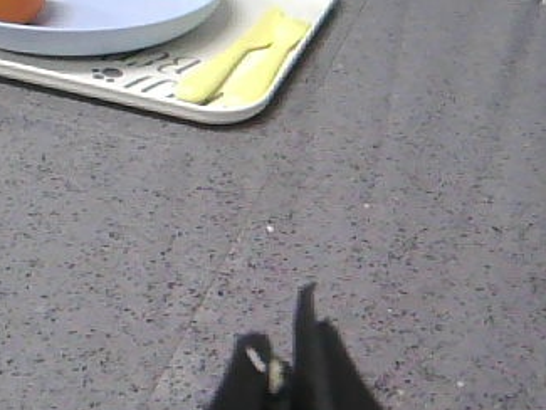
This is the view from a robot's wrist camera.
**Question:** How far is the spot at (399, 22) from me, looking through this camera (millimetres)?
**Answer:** Approximately 646 mm.

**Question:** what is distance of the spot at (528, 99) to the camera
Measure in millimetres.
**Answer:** It's 552 mm away.

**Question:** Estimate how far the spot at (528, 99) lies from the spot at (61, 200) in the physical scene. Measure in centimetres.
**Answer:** roughly 31.7 cm

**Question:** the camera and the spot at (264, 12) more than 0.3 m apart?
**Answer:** Yep

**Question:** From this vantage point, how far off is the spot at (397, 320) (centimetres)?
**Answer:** Roughly 36.6 cm from the viewpoint.

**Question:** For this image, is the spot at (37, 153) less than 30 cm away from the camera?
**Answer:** Nope

